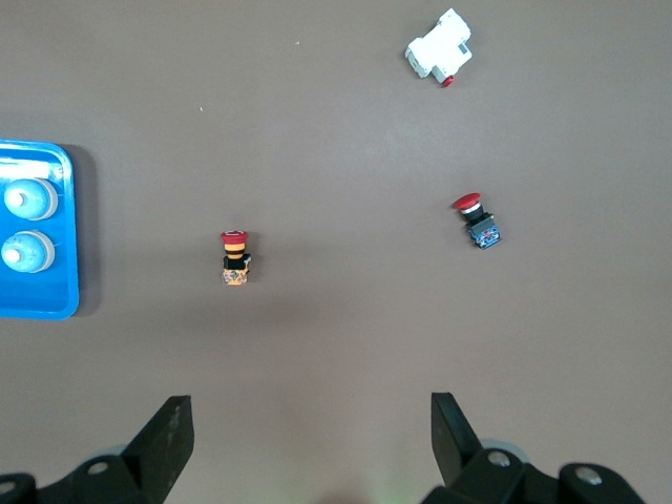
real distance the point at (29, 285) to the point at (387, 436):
24.6 inches
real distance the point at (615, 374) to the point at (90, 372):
33.7 inches
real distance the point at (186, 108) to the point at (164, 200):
5.5 inches
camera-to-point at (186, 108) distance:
23.2 inches
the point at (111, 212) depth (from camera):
24.3 inches
